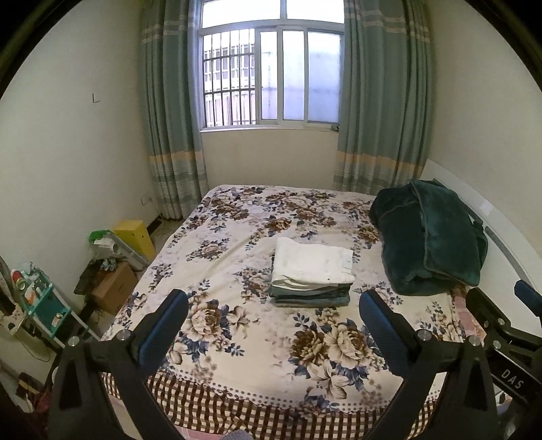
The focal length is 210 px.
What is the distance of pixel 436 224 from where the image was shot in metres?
0.763

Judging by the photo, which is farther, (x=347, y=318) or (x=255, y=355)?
(x=347, y=318)

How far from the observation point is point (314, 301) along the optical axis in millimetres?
752

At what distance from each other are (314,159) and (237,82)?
1109 millimetres

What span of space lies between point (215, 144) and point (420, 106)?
1.957 meters

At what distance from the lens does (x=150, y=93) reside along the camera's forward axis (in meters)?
1.413

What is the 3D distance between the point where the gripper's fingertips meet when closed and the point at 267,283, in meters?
0.799

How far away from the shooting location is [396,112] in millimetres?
1332

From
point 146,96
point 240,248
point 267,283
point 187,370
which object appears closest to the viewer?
point 187,370

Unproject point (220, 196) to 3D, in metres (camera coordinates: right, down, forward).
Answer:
(-0.423, -0.249, 1.611)

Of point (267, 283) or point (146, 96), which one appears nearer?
point (267, 283)

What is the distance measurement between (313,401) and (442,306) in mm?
774

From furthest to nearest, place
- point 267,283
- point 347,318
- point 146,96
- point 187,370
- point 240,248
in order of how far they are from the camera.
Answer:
point 146,96, point 240,248, point 267,283, point 347,318, point 187,370

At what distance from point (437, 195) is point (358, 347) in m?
0.892

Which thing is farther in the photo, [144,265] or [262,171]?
[262,171]

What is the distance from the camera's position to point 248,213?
1390mm

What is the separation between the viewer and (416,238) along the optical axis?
2.639 ft

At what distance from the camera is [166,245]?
1.161 metres

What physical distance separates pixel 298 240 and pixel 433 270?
73.2 centimetres

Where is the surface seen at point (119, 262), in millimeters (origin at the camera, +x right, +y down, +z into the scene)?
(-1217, 275, 1299)

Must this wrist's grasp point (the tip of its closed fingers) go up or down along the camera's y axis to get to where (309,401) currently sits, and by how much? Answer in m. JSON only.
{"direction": "down", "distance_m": 0.514}

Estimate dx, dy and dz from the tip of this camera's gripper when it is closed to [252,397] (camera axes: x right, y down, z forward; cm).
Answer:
(-6.2, 49.7, 35.5)

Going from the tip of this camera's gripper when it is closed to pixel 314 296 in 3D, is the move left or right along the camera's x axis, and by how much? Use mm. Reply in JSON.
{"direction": "right", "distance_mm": 161}

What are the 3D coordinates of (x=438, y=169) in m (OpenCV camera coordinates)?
(1.382, -0.485, 1.261)

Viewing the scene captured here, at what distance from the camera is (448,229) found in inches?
28.10

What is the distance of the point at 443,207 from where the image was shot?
0.798 m

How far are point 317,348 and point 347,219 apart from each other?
0.909m
